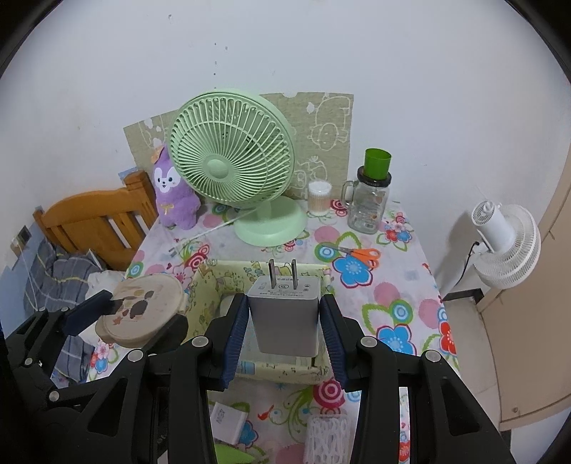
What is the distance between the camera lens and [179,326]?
0.401 ft

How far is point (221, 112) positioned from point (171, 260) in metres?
0.353

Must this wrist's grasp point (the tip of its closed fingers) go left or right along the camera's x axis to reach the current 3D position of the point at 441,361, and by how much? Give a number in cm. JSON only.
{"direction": "right", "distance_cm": 5.8}

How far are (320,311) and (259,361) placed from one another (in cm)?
23.8

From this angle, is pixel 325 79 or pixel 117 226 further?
pixel 117 226

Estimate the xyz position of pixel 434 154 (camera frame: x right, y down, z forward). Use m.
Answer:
(0.406, -0.243, 0.455)

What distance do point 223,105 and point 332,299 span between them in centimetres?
26.9

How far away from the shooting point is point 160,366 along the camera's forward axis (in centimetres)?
6.4

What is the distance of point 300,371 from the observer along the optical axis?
209 millimetres

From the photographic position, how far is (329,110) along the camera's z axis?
1.367 ft

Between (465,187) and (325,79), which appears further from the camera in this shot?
(465,187)

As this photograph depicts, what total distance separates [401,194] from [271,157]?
453 mm

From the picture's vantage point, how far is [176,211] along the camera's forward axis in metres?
0.496

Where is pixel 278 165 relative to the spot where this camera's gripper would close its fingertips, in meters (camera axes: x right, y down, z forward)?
(-0.009, -0.150, 0.172)

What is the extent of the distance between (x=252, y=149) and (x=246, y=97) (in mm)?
73

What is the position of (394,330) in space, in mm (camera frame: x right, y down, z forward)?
(188, 146, 318)

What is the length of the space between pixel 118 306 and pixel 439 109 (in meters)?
0.678

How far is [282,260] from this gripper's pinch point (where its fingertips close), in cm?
31.7

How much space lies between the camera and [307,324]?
4.65 inches

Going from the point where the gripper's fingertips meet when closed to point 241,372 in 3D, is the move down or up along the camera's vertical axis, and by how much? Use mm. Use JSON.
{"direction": "down", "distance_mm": 107}

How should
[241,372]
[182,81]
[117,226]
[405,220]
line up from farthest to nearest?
[117,226]
[405,220]
[182,81]
[241,372]

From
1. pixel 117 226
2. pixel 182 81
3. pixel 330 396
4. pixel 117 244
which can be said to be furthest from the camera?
pixel 117 244

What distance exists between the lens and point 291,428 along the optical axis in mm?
229

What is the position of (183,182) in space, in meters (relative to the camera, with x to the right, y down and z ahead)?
(-0.240, -0.148, 0.474)

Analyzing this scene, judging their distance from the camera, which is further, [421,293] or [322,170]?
[322,170]

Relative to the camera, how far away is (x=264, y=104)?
24.0 cm

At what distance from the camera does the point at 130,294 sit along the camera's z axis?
0.140 meters
